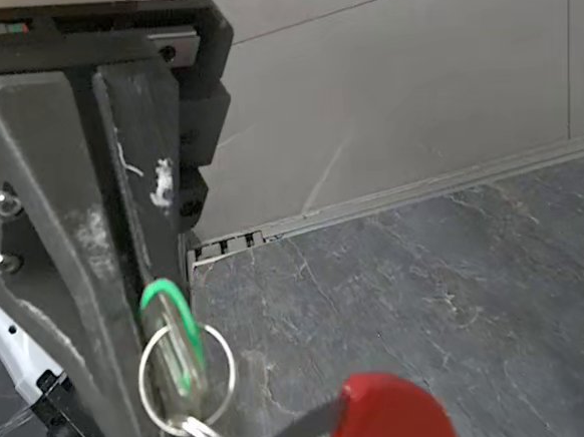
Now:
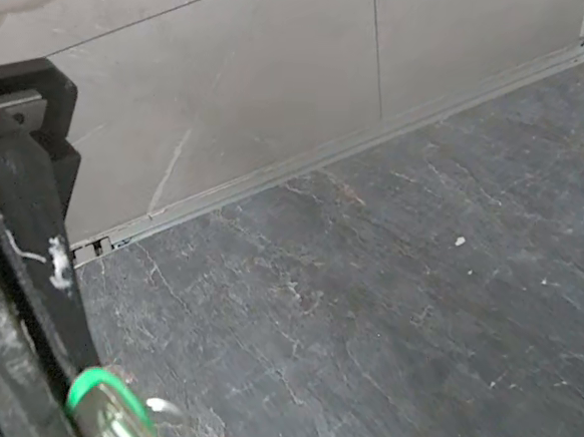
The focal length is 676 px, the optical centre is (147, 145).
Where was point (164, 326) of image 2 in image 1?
[309, 320]
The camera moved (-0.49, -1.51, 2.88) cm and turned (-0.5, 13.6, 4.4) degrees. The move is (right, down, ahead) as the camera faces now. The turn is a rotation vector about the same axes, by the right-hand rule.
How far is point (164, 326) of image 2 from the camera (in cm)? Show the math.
Same point in image 1: (309, 320)
Lens distortion: small, but non-square pixels can throw off triangulation
Depth by eye ≈ 61.0 cm
